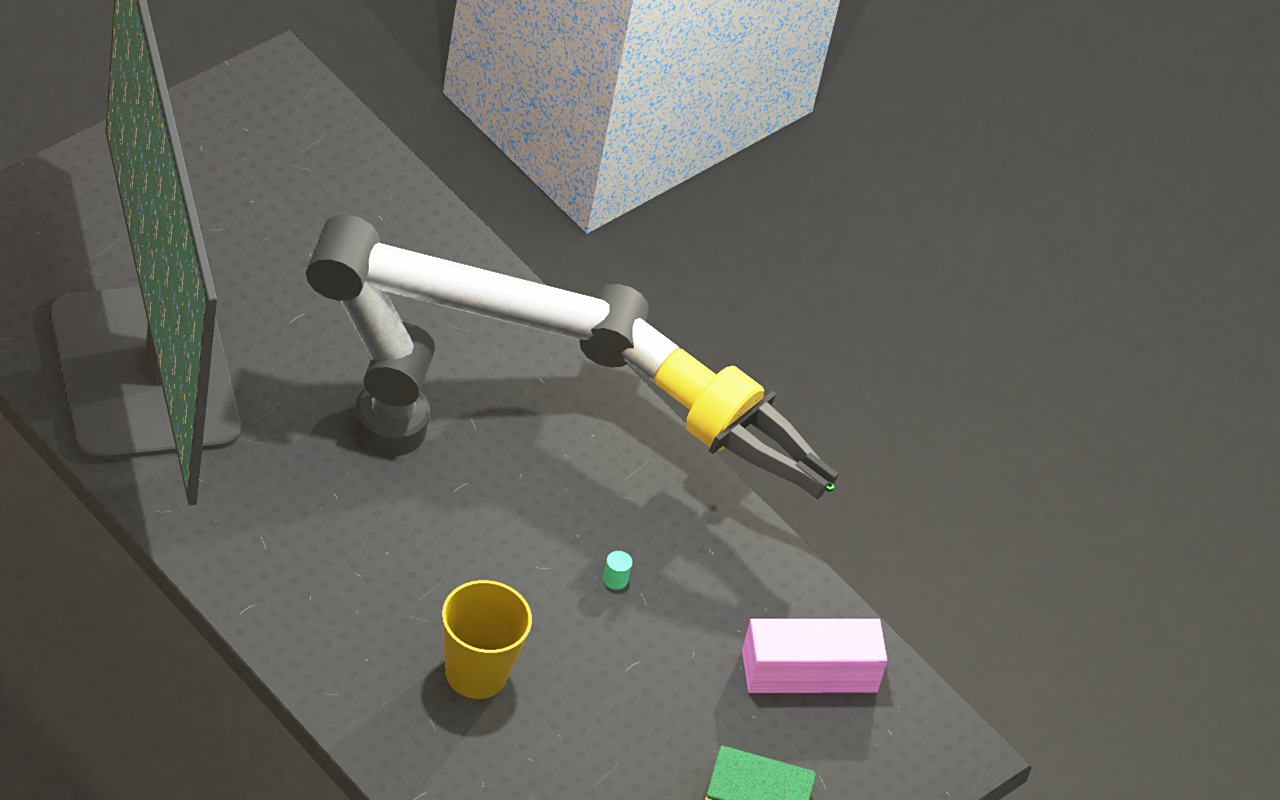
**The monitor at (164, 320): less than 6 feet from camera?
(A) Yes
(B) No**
B

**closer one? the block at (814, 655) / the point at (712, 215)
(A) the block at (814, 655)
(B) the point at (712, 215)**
A

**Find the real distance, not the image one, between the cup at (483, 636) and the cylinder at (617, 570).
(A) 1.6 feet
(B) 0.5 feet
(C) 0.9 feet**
B

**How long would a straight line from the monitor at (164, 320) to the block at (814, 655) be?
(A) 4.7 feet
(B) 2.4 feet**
B

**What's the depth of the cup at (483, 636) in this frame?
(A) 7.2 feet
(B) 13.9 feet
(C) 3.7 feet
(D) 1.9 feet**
B

